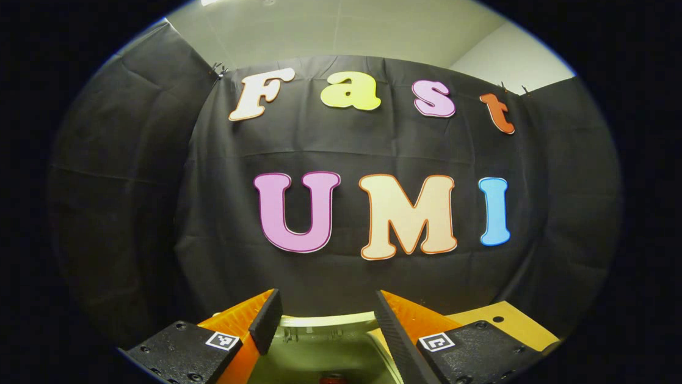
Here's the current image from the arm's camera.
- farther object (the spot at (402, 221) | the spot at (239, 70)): The spot at (239, 70).
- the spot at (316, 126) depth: 642 mm.
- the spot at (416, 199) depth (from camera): 606 mm.
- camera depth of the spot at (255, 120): 652 mm.
